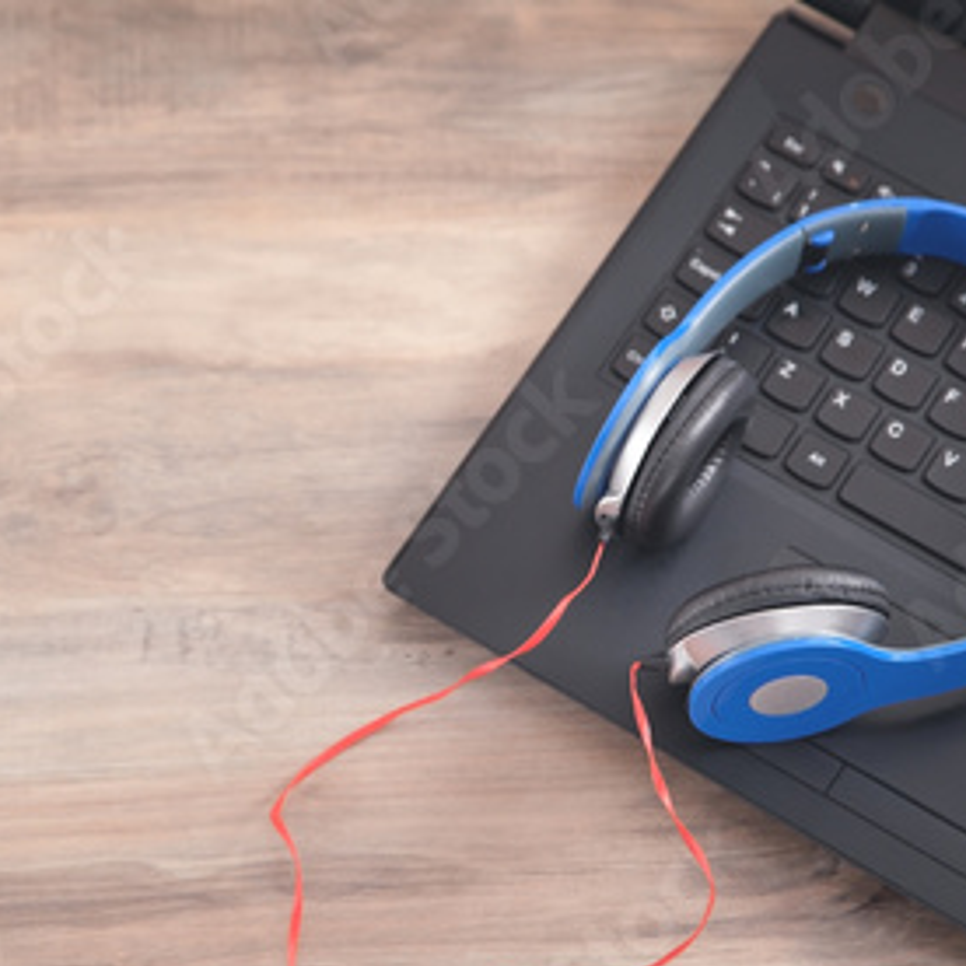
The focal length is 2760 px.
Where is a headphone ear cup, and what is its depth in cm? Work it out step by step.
Position in the image: (775, 614)
Opposite edges: (670, 635), (883, 589)
Size in the image = √((883 - 670)² + (635 - 589)²) = 218 px
True size ≈ 6.4 cm
Depth = focal length · true size / size in the image = 2760 · 6.4 / 218 = 81.0 cm
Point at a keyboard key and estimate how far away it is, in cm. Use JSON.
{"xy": [950, 537], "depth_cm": 85.8}
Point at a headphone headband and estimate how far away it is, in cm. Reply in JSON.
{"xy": [960, 656], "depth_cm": 81.6}
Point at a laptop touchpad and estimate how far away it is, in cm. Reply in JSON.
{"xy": [964, 754], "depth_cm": 84.4}
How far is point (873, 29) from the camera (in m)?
0.907
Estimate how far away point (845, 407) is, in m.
0.868
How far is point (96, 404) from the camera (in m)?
0.904
